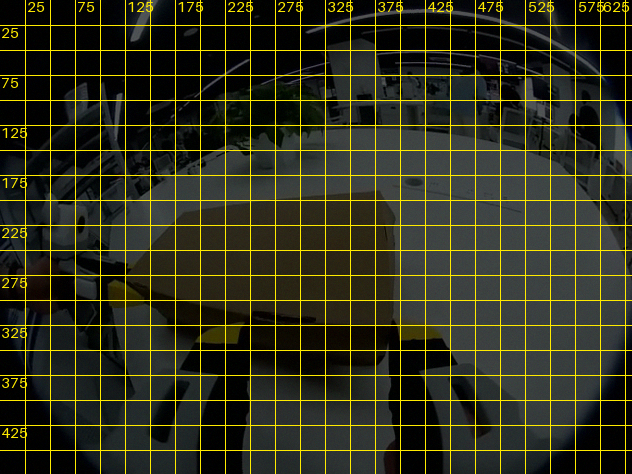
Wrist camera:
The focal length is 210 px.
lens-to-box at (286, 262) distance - 5.7 inches
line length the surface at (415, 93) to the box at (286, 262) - 208.5 inches
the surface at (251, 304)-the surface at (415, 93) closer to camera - the surface at (251, 304)
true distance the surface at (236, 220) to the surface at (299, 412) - 7.9 inches
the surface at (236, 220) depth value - 8.3 inches
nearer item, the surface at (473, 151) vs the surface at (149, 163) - the surface at (473, 151)
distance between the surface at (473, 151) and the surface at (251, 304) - 29.7 inches
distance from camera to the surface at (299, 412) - 5.1 inches
